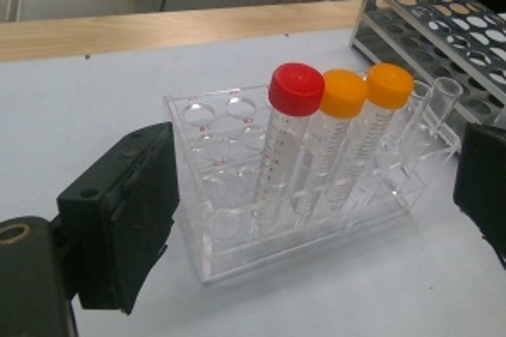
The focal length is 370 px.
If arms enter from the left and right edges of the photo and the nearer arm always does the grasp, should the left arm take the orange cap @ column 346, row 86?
no

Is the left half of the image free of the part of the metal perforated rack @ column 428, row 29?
yes

